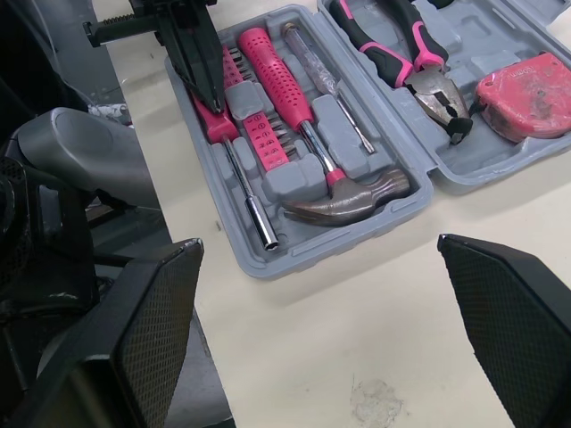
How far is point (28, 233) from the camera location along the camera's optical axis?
25.2 centimetres

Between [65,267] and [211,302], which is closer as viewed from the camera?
[211,302]

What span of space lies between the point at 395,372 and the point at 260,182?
0.13 metres

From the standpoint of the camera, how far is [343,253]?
0.21m

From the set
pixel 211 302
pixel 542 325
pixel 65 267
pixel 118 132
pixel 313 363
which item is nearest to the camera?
pixel 542 325

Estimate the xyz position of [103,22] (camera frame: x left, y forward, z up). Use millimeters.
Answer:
(129, 246, 136)

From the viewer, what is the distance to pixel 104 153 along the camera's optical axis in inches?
15.21

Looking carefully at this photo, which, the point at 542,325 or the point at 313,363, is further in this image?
the point at 313,363

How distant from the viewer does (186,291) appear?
90 mm

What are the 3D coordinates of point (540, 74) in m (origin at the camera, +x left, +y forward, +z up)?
(-0.160, 0.220, 0.089)

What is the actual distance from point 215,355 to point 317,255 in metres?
0.08

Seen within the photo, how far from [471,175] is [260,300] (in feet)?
0.47

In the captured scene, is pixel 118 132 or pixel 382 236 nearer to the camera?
pixel 382 236

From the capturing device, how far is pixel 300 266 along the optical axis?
0.651ft

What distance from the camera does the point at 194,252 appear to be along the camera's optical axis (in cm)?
9.9

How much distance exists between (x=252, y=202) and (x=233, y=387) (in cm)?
10.4

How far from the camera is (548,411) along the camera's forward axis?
6.1 cm

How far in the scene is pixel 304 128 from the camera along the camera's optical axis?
0.769ft

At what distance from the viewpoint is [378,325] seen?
0.19 m

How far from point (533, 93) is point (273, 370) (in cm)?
22.6

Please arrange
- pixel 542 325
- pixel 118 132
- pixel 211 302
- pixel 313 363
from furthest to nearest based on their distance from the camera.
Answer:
pixel 118 132, pixel 211 302, pixel 313 363, pixel 542 325

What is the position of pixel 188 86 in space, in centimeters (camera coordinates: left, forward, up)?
(6.8, 24.1, 8.9)

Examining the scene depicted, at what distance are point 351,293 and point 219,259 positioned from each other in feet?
0.28
